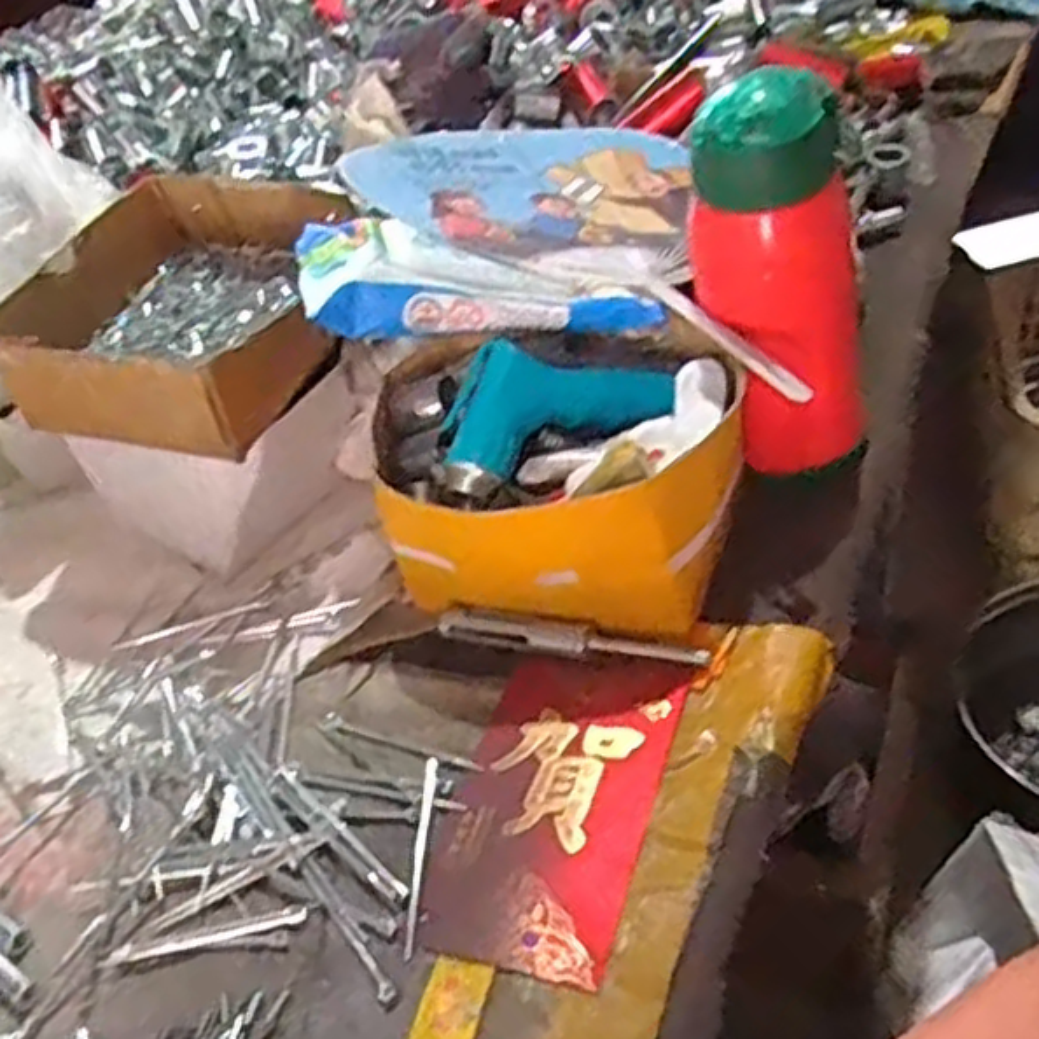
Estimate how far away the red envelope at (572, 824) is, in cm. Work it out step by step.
Endpoints: (595, 662), (505, 971)
Actual size: about 14.0 cm
Size in the image = sqrt((595 - 505)^2 + (971 - 662)^2) = 322 px
Focal length: about 1090 px
Depth = focal length * actual size / size in the image = 1090 * 14.0 / 322 = 47.4 cm
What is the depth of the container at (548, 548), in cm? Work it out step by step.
Endpoints: (372, 488), (737, 488)
Actual size: about 18.3 cm
Size in the image = 737 - 372 = 365 px
Depth = focal length * actual size / size in the image = 1090 * 18.3 / 365 = 54.6 cm
